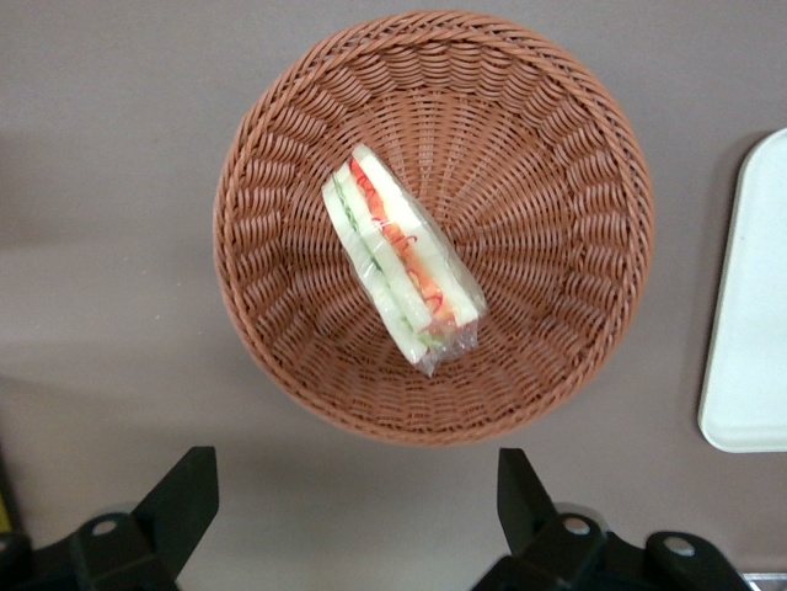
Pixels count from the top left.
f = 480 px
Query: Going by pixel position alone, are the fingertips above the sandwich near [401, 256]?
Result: No.
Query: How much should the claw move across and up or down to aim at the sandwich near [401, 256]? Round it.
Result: Right: 2cm / up: 6cm.
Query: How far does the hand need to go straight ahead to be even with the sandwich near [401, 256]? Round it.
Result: 12cm.
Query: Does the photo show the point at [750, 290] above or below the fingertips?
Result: Above.
